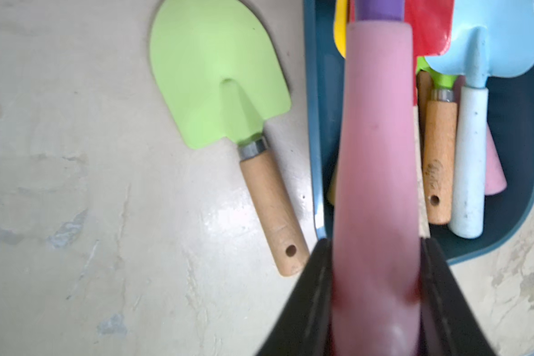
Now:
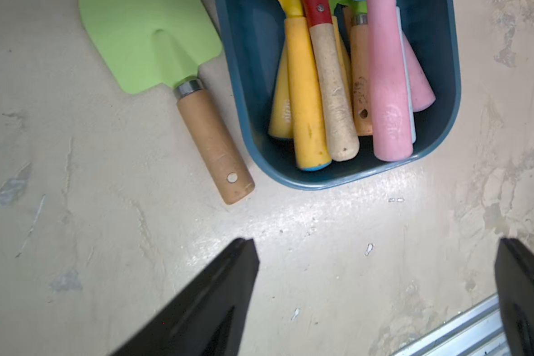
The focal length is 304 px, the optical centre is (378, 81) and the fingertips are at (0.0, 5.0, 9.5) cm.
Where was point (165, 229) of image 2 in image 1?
[211, 280]
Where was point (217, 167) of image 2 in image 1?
[276, 238]
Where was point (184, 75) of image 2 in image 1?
[249, 132]
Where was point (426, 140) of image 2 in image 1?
[493, 231]
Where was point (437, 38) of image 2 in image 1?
[519, 117]
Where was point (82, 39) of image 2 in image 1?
[149, 84]
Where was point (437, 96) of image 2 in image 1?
[509, 182]
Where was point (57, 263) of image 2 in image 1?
[105, 307]
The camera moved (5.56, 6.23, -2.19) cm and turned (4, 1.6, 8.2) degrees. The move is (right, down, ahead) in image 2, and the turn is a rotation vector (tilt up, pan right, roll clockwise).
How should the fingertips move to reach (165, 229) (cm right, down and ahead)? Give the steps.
In image 1: (211, 280)
Lens distortion: small
Corrected for the turn = (211, 280) rotated by (-4, -1.6, -8.2) degrees = (224, 340)
Shift in y = 340 - 229 = 111 px
Pixels from centre = 340 - 81 = 259 px
Depth = (focal length * move down - pixels from centre * move ahead) / shift = (304 * 6.23 - 259 * (-2.19)) / 111 = (1893.92 - (-567.21)) / 111 = 2461.13 / 111 = 22.2 cm
Right of the camera ≈ -15.5 cm
Down from the camera ≈ 10.1 cm
From the fingertips = (right, down, depth) - fingertips = (-15.5, 10.1, 22.2) - (0.0, 5.0, 9.5) = (-15.5, 5.1, 12.7) cm
Between the fingers? no
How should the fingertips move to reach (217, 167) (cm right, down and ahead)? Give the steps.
In image 1: (276, 238)
Lens distortion: small
Corrected for the turn = (276, 238) rotated by (-4, -1.6, -8.2) degrees = (288, 282)
Shift in y = 282 - 167 = 115 px
Pixels from centre = 282 - 81 = 201 px
Depth = (focal length * move down - pixels from centre * move ahead) / shift = (304 * 6.23 - 201 * (-2.19)) / 115 = (1893.92 - (-440.19)) / 115 = 2334.11 / 115 = 20.3 cm
Right of the camera ≈ -10.7 cm
Down from the camera ≈ 5.3 cm
From the fingertips = (right, down, depth) - fingertips = (-10.7, 5.3, 20.3) - (0.0, 5.0, 9.5) = (-10.7, 0.3, 10.8) cm
Between the fingers? no
